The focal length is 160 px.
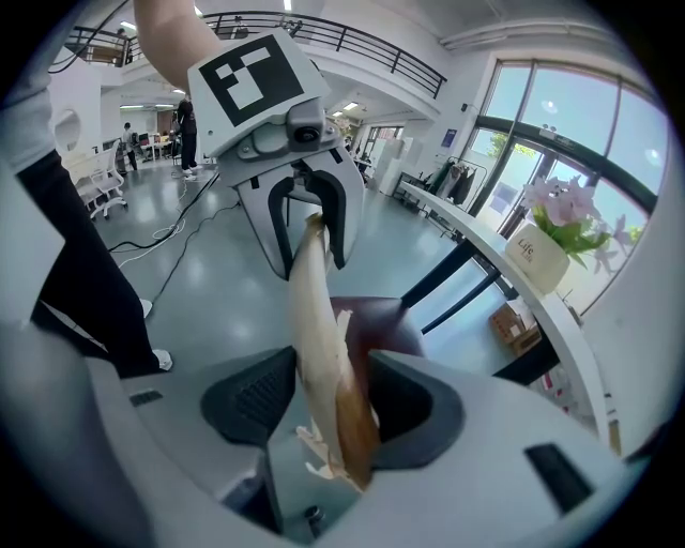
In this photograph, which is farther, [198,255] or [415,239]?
[415,239]

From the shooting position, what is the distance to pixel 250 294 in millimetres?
872

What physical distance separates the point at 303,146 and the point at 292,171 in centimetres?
2.2

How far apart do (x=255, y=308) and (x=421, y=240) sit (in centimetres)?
247.7

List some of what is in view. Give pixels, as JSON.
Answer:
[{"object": "brown seat", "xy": [375, 316]}]

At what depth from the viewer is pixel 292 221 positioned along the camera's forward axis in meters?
1.565

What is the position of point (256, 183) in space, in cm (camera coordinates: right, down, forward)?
(-6.4, -7.4, 11.7)

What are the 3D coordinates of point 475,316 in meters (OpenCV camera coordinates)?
(1.479, 0.459, 1.326)

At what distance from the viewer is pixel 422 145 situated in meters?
3.148

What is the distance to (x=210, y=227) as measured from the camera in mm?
1178

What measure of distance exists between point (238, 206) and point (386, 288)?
1.749m

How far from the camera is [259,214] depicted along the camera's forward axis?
122 mm

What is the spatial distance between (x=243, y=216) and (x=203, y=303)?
1.028 metres

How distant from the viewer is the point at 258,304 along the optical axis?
84.4 centimetres

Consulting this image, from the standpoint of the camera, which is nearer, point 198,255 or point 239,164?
point 239,164

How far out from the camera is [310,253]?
5.12 inches

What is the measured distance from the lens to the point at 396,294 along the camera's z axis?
1.262 metres
